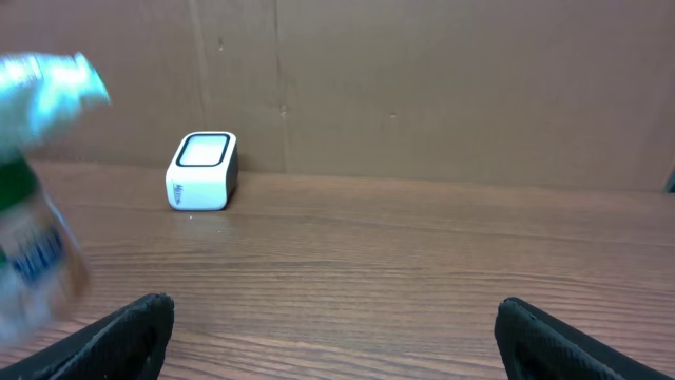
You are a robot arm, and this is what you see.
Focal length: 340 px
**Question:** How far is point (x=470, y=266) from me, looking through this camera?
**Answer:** Roughly 39.4 centimeters.

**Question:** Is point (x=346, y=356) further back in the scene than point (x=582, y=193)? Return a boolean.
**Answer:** False

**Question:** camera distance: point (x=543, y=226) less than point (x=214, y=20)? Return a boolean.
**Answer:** True

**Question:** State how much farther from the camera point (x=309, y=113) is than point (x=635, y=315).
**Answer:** Point (x=309, y=113) is 27.0 centimeters farther back.

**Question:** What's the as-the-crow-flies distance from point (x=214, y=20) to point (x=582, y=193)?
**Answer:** Around 66.7 centimeters.

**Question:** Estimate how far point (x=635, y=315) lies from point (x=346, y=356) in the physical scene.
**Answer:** Around 28.2 centimeters.

